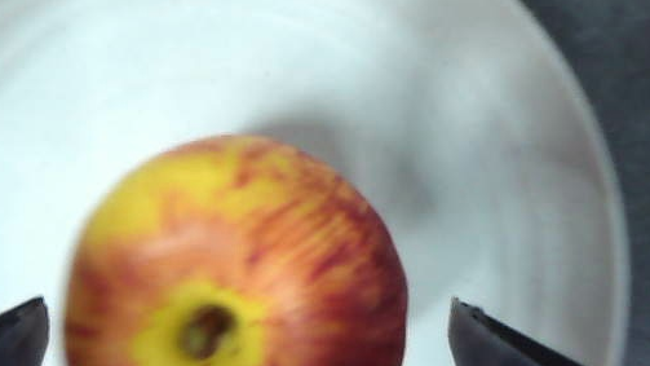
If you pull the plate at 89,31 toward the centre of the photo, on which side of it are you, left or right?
right

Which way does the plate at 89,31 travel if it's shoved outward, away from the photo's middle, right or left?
left

